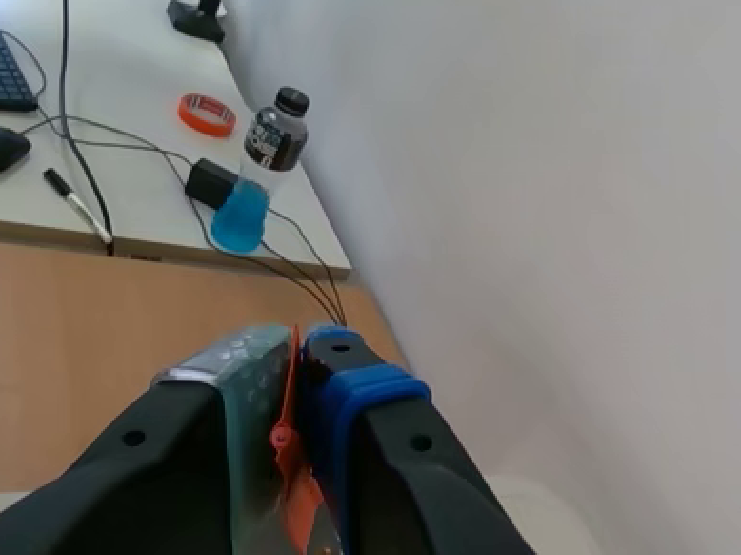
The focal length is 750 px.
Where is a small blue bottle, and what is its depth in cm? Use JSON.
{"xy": [277, 136], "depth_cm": 88.3}
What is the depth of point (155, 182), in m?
1.016
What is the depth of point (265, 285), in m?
0.985
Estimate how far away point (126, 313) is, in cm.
83.2
